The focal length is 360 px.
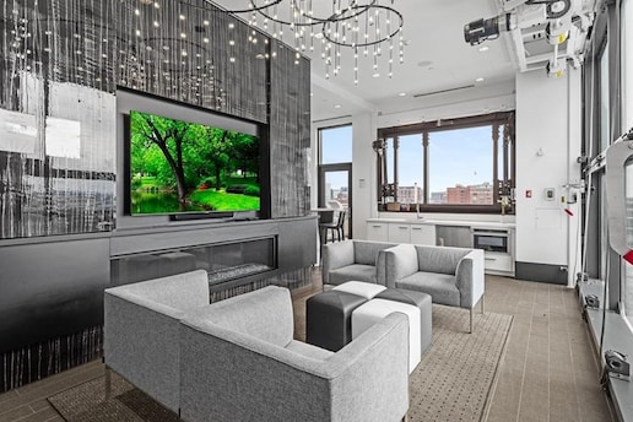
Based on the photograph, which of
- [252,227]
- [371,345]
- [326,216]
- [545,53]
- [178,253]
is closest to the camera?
[371,345]

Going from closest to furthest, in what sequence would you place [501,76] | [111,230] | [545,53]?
[111,230] → [545,53] → [501,76]

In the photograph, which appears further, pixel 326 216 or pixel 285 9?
pixel 326 216

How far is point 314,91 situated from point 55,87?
4.98 m

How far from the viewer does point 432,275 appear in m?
4.22

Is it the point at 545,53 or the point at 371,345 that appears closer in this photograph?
the point at 371,345

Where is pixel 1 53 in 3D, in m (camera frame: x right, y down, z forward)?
(-2.13, -1.07, 2.29)

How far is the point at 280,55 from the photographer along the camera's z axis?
4945 mm

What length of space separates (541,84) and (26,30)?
6730mm

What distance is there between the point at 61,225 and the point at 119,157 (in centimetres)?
84

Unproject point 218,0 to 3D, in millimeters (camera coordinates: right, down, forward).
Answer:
(-1111, -2382, 3975)

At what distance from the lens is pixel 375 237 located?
7.81m

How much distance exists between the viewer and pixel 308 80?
5.61 m

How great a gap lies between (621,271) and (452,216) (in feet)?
12.6

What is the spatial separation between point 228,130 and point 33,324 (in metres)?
2.75

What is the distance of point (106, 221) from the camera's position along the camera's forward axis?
2933 millimetres

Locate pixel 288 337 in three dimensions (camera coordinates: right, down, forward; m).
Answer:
(-0.18, 0.80, 2.29)

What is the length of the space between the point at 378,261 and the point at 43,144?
10.8ft

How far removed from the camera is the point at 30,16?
242cm

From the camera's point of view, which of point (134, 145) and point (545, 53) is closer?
point (134, 145)

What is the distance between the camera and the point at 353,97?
7.68m

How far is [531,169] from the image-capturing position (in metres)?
6.17

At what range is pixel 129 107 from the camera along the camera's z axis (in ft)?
10.8
